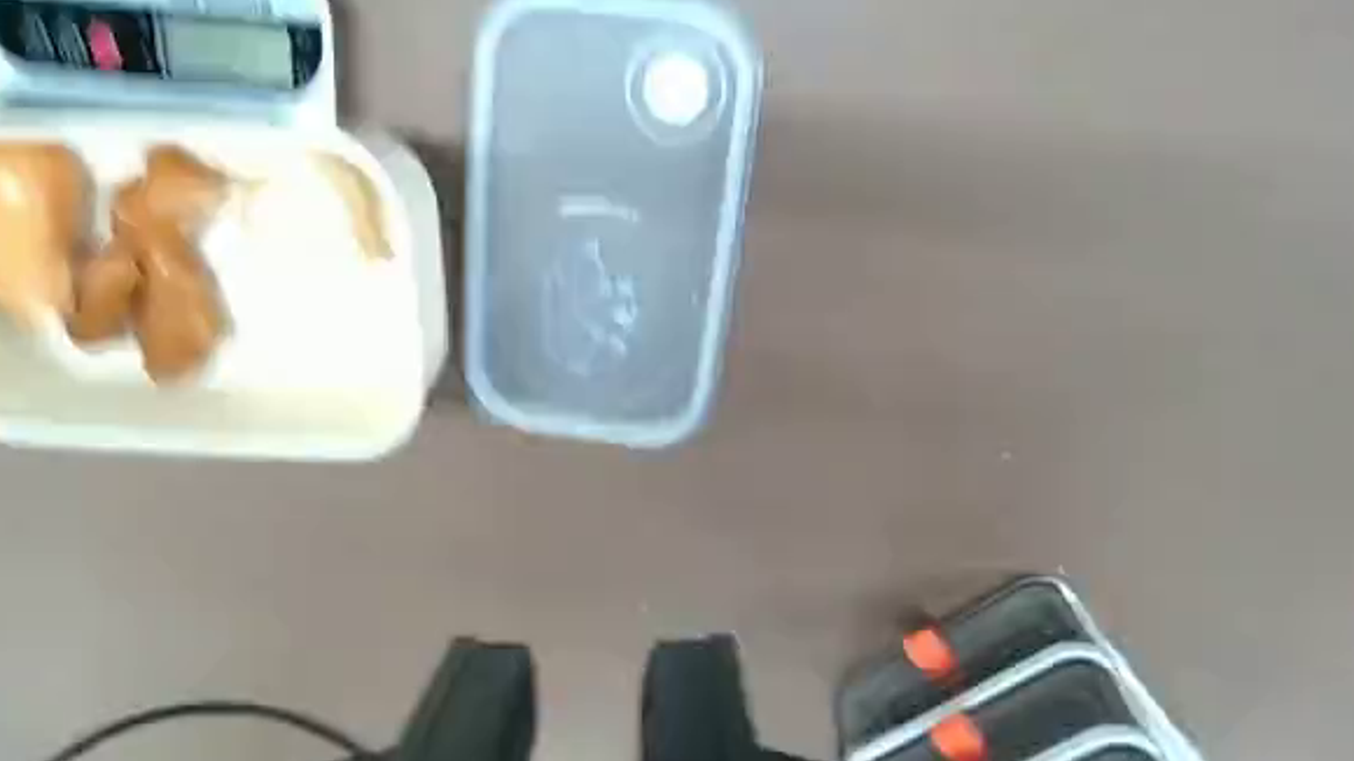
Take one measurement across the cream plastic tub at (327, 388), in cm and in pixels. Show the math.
Actual span: about 12.3 cm
Opposite edges: (165, 453), (174, 117)
Apparent span = sqrt((174 - 165)^2 + (453 - 117)^2) = 336 px
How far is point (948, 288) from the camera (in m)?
0.378
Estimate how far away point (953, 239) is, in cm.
37.0
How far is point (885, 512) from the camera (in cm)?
42.4
